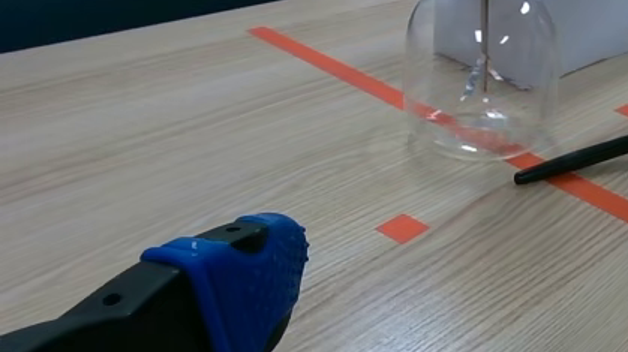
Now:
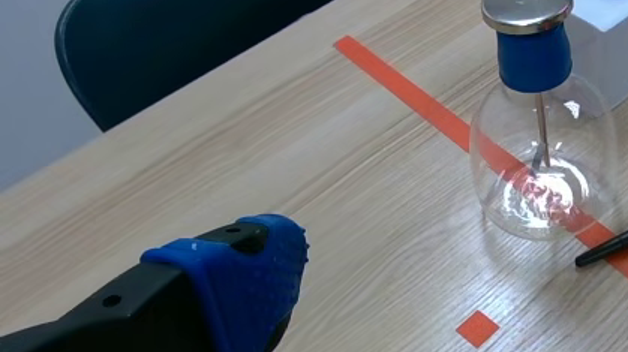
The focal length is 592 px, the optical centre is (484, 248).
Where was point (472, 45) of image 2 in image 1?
[396, 41]
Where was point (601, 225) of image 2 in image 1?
[539, 157]
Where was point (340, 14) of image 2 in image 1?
[257, 13]
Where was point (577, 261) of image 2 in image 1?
[516, 178]
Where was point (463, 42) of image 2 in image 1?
[387, 39]
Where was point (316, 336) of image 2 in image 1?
[191, 230]
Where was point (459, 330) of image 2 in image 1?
[380, 229]
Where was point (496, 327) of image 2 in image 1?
[425, 227]
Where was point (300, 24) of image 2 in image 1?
[211, 16]
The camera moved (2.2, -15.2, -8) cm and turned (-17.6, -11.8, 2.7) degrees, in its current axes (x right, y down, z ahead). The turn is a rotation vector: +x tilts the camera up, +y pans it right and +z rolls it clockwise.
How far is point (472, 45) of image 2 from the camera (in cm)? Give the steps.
In image 1: (396, 41)
Lens distortion: small
With the camera's turn undone = (396, 41) rotated by (17.6, 11.8, -2.7) degrees = (499, -190)
Parallax in y = -190 - 45 = -235 px
Pixels from centre = -190 - 248 = -438 px
Depth = (focal length × move down - pixels from centre × move ahead) / parallax = (592 × (-15.2) - (-438) × (-8)) / (-235) = (-8998.4 - 3504) / (-235) = -12502.4 / (-235) = 53.2 cm
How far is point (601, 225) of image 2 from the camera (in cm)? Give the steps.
In image 1: (539, 157)
Lens distortion: small
With the camera's turn undone = (539, 157) rotated by (17.6, 11.8, -2.7) degrees = (670, -61)
Parallax in y = -61 - 225 = -286 px
Pixels from centre = -61 - 248 = -309 px
Depth = (focal length × move down - pixels from centre × move ahead) / parallax = (592 × (-15.2) - (-309) × (-8)) / (-286) = (-8998.4 - 2472) / (-286) = -11470.4 / (-286) = 40.1 cm
